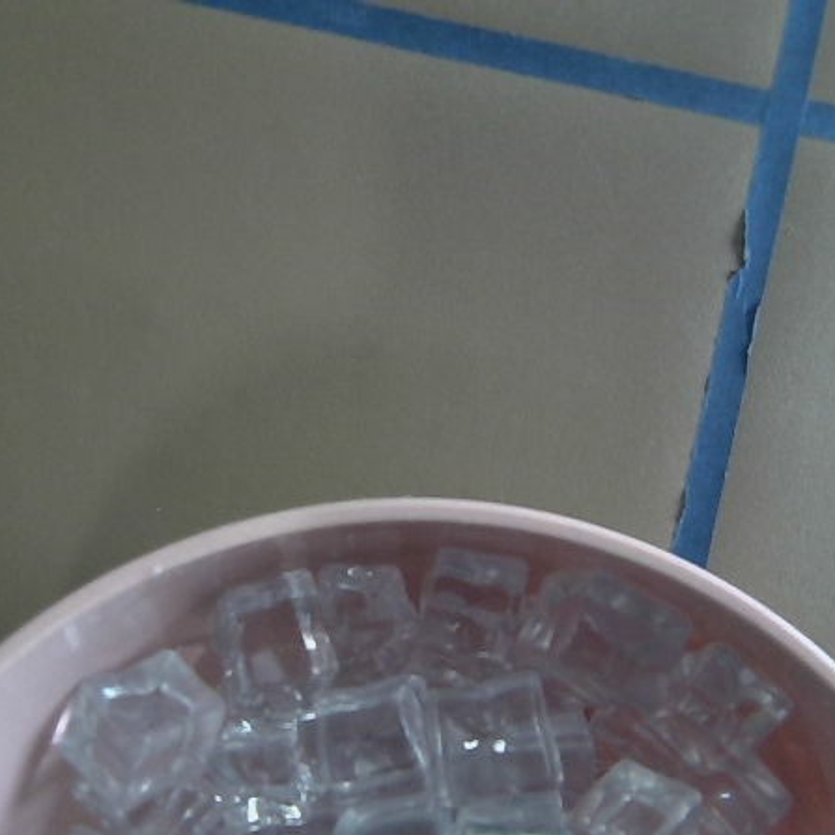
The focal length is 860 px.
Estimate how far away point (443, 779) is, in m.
0.173
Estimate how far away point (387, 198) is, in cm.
23.6
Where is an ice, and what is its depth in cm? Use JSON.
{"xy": [144, 723], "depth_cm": 17.4}
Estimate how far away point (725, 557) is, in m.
0.237
